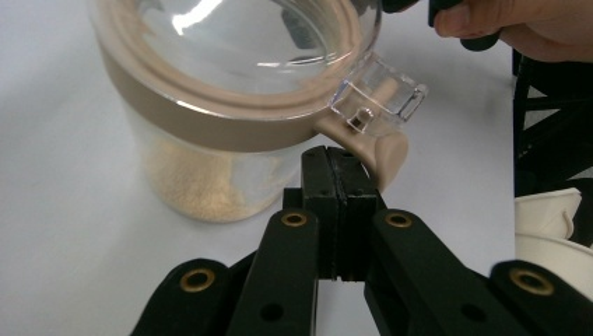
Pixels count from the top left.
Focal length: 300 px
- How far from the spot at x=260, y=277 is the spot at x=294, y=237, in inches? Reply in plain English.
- From the spot at x=294, y=237 to the spot at x=260, y=277 it is 0.6in.
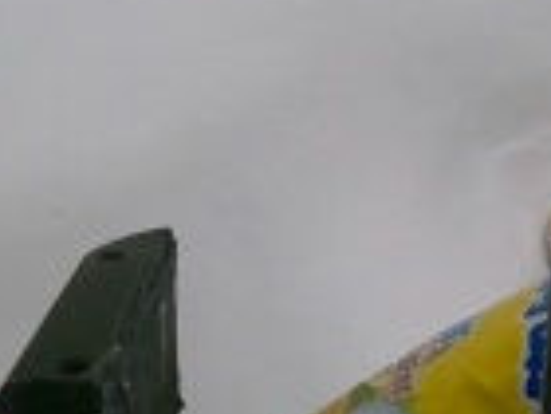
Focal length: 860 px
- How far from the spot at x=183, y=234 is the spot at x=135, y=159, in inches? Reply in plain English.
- From the spot at x=135, y=159 to the spot at x=183, y=234 it is 1.2in.
